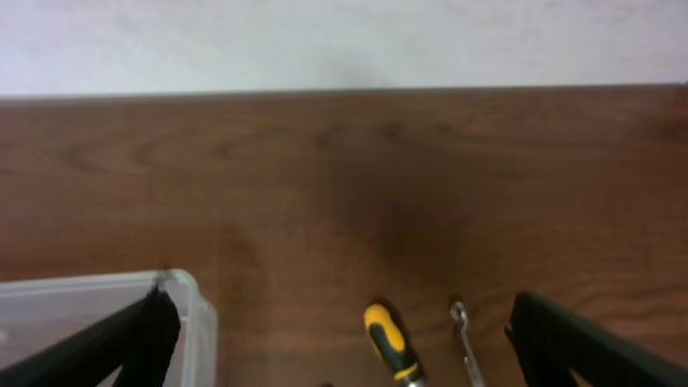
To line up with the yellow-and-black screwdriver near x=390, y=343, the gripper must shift right.
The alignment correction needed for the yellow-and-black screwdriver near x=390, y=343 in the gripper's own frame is 4.5 cm right and 18.8 cm down.
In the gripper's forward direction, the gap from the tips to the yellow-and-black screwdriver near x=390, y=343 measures 16.1 cm.
